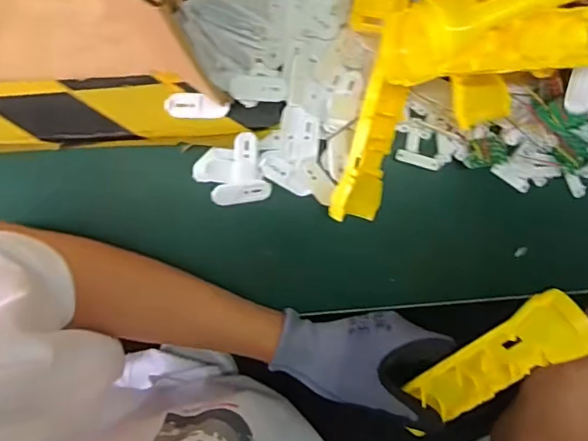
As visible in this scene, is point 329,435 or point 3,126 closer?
point 3,126

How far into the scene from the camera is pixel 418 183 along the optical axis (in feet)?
2.075

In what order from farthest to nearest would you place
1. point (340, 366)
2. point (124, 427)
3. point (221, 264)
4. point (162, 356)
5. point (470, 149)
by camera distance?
1. point (221, 264)
2. point (162, 356)
3. point (470, 149)
4. point (340, 366)
5. point (124, 427)

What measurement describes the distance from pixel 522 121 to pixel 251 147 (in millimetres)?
237

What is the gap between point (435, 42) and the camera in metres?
0.353

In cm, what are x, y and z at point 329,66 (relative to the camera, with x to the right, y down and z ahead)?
(3.0, -12.9, 42.7)

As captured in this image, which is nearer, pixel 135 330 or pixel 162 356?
pixel 135 330

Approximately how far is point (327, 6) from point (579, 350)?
1.038 ft

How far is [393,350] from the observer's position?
394 mm

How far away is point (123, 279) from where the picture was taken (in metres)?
0.412

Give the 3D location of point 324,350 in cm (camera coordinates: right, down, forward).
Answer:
(2.4, 10.2, 40.3)

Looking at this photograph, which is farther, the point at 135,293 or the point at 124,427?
the point at 135,293

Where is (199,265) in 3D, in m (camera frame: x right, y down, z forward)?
(-0.118, 0.057, 0.639)

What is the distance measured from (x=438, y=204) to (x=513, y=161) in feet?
0.573

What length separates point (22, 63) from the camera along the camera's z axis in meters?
0.414

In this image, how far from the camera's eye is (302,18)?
0.409 m

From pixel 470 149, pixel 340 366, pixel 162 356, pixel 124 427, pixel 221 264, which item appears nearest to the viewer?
pixel 124 427

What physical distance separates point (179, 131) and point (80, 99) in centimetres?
8.3

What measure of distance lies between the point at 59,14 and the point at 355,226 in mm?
412

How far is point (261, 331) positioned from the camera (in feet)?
1.414

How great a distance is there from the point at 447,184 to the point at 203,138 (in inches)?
12.69

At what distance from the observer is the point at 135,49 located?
419mm

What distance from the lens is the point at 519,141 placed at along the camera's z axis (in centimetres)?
45.3
